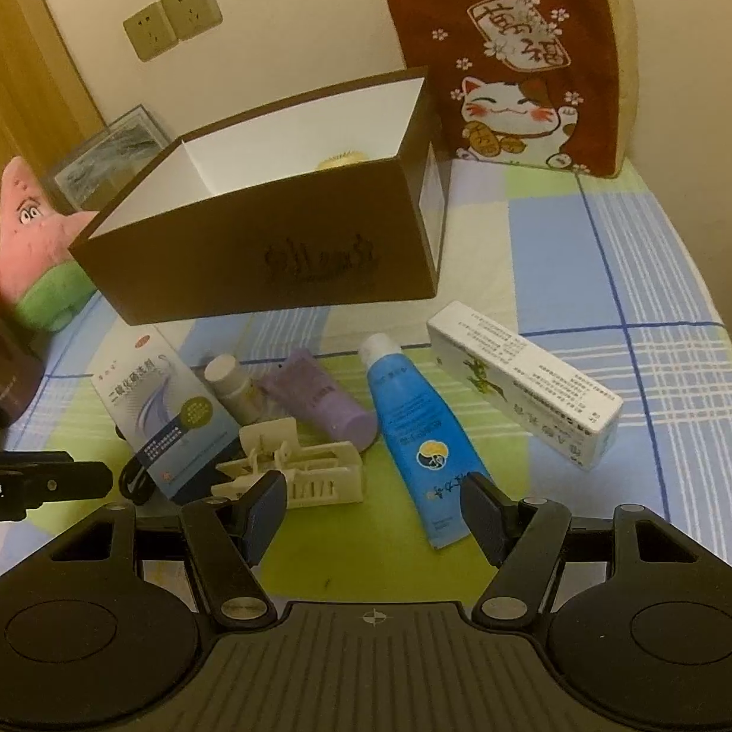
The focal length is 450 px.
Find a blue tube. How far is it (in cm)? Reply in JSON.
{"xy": [417, 433], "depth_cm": 25.3}
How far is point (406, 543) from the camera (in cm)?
22.4
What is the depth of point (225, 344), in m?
0.370
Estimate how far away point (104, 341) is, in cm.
44.5
